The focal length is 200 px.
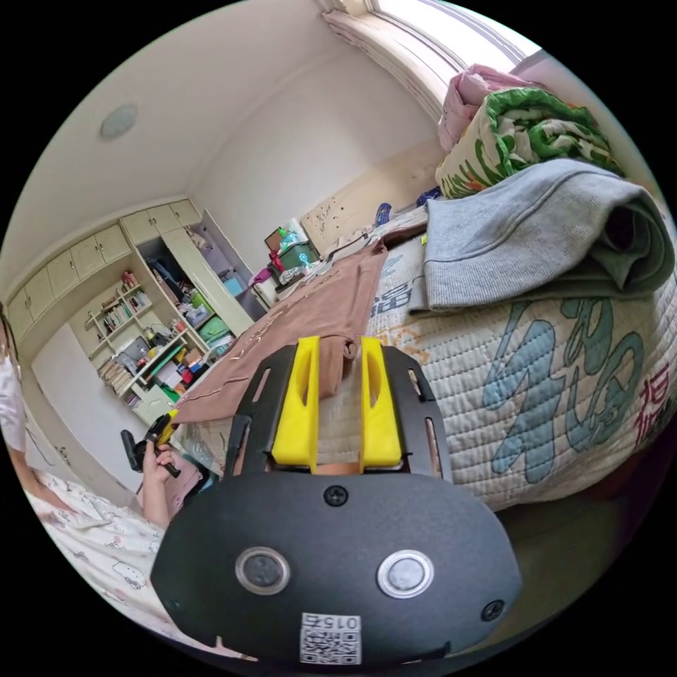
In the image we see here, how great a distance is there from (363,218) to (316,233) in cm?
98.6

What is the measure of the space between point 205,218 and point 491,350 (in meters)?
6.04

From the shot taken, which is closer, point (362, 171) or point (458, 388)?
point (458, 388)

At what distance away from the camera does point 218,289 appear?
4.04m

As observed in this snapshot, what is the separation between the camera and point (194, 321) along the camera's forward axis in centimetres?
354.8

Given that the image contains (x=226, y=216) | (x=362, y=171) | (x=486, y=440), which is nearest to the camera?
(x=486, y=440)

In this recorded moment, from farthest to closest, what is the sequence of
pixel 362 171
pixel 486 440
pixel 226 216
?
pixel 226 216
pixel 362 171
pixel 486 440

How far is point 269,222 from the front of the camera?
12.134 feet

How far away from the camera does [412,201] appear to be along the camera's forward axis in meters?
2.70

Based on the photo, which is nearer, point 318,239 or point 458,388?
point 458,388

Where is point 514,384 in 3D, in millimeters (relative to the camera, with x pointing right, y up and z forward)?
(176, -40, 150)

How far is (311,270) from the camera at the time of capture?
306.4 cm

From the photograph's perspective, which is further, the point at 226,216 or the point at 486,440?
the point at 226,216

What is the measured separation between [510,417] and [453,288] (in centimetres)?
16.3

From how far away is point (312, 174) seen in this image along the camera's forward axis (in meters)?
2.91

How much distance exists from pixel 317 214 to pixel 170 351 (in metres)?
3.99

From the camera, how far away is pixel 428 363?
22.2cm

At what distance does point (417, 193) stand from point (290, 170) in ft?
7.97

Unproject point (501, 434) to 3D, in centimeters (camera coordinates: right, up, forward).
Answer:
(16.4, -9.0, 14.8)

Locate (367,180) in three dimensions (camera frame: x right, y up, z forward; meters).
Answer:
(0.504, 2.851, 2.759)

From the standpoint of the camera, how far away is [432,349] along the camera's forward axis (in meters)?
0.23

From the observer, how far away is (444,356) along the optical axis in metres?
0.21

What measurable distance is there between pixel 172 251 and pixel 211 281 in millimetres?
1188
